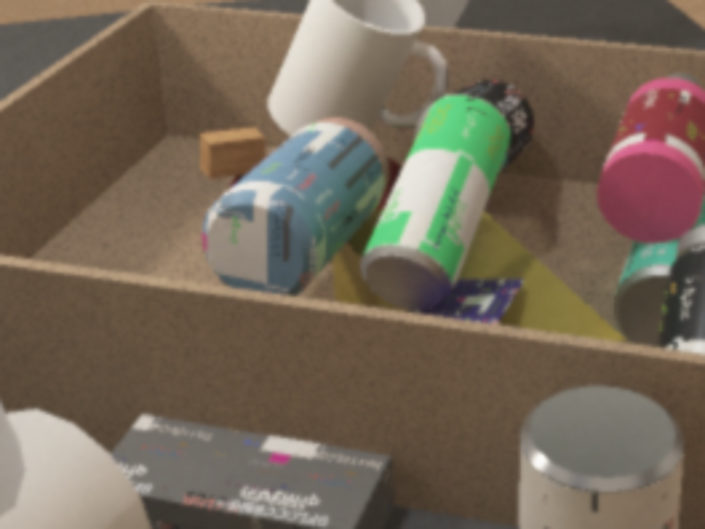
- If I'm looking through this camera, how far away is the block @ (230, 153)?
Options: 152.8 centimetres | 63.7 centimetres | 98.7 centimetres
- 98.7 centimetres
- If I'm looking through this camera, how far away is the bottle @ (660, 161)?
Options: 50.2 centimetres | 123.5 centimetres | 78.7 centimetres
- 78.7 centimetres
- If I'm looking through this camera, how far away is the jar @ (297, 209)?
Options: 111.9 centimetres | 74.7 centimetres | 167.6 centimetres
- 74.7 centimetres
